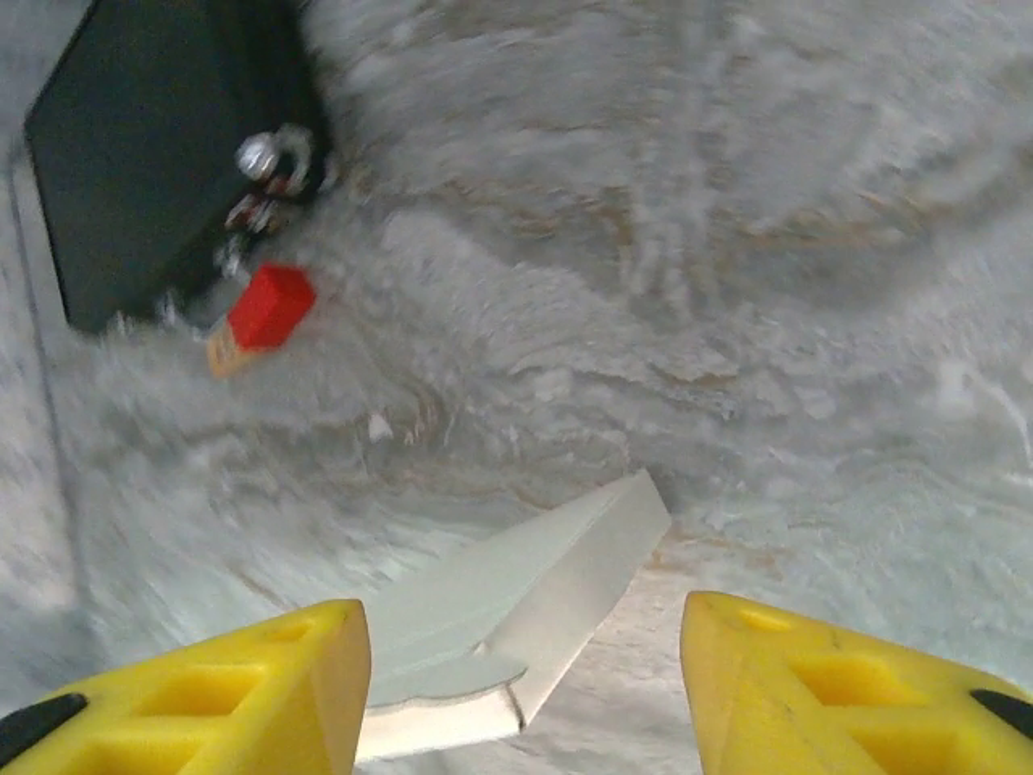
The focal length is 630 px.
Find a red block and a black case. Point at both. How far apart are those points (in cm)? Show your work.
Red block: at (278, 297), depth ≈ 40.5 cm
Black case: at (152, 100), depth ≈ 40.6 cm
Offset across the image ≈ 15.4 cm
Depth offset = 40.6 - 40.5 = 0.1 cm
Straight-line distance = sqrt(offset across the image^2 + depth offset^2) = sqrt(15.4^2 + 0.1^2) = 15.4 cm
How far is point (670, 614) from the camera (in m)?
0.295
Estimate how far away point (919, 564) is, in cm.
23.5
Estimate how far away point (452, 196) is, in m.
0.352
